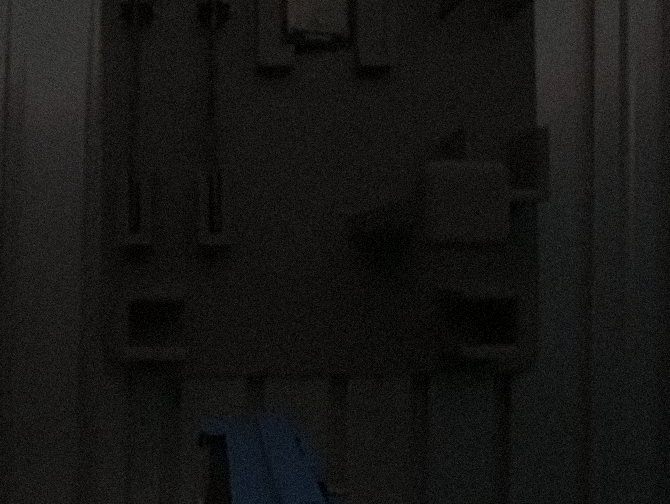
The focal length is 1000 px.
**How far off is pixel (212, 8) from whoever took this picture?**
It's 44.8 centimetres away.

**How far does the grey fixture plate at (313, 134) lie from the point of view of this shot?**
About 47.5 centimetres.

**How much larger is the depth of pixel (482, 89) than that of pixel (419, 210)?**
About 14.4 centimetres further away.

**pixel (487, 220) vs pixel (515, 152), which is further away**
Pixel (515, 152) is farther.

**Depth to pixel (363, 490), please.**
Somewhere near 48.1 centimetres.

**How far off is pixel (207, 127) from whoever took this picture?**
The depth is 46.6 centimetres.

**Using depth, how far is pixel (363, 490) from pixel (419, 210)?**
Somewhere around 18.7 centimetres.

